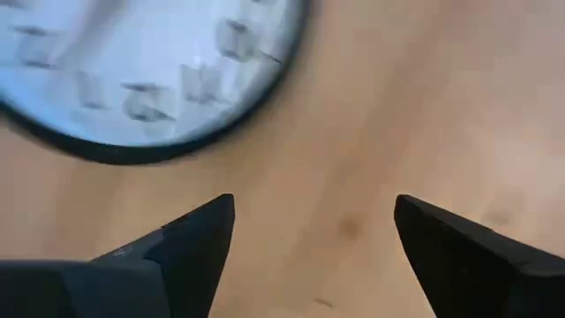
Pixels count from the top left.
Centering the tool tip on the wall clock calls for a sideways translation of one hundred one millimetres left.
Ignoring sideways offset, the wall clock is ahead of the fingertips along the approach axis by eighty-four millimetres.
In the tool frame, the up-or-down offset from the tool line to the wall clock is forty-five millimetres up.
